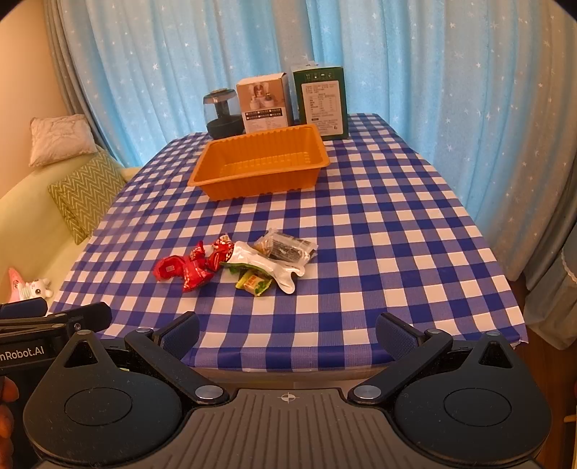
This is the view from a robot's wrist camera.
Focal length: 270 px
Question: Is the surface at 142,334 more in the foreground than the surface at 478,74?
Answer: yes

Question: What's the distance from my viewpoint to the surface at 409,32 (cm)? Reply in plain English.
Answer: I'd say 64.0 cm.

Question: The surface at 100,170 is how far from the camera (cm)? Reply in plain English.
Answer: Roughly 117.8 cm from the viewpoint.

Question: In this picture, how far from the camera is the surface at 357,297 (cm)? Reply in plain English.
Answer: The depth is 33.2 cm.

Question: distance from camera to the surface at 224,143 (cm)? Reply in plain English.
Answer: 62.6 cm or so.

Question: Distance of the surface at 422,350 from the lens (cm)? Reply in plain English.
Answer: About 7.3 cm.

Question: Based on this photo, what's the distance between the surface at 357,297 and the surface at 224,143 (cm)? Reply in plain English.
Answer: Best guess: 50.4 cm.

